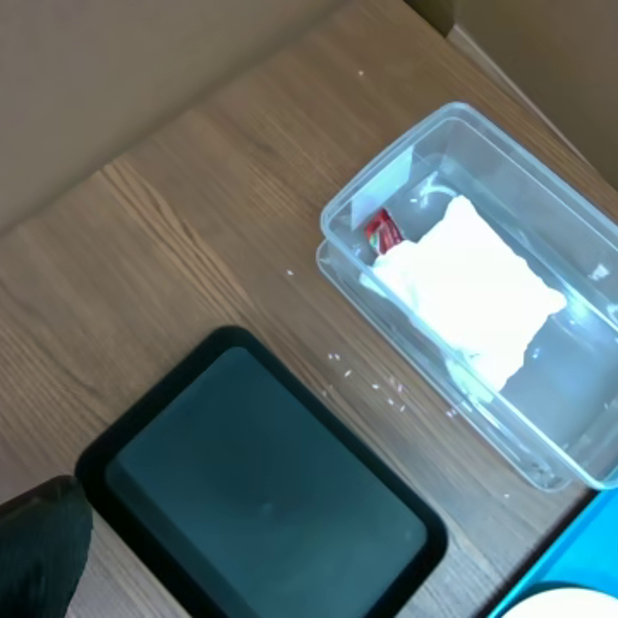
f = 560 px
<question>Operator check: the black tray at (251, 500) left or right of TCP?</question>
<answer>left</answer>
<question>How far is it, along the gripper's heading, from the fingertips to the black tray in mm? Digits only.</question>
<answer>290</answer>
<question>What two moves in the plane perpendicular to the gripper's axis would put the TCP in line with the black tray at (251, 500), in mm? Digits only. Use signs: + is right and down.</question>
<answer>-94, 287</answer>
